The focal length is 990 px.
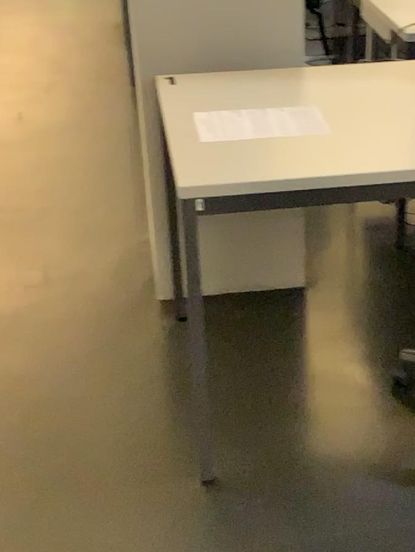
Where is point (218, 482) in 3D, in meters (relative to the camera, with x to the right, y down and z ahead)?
(0.03, 0.47, 2.27)

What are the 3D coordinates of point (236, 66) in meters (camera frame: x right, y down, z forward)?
(0.08, -0.58, 2.70)

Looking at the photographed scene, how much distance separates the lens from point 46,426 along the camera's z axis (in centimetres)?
250

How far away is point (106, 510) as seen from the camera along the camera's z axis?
2.20 metres

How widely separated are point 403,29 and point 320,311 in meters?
1.05

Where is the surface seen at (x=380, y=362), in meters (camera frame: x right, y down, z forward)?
(0.47, 0.24, 2.68)

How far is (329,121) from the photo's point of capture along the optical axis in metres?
2.25

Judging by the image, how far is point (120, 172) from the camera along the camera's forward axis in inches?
157

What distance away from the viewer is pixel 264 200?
6.35 ft

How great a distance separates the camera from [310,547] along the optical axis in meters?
2.05

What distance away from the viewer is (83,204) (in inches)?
148

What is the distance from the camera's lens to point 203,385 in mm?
2592

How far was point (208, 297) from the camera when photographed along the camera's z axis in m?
2.97
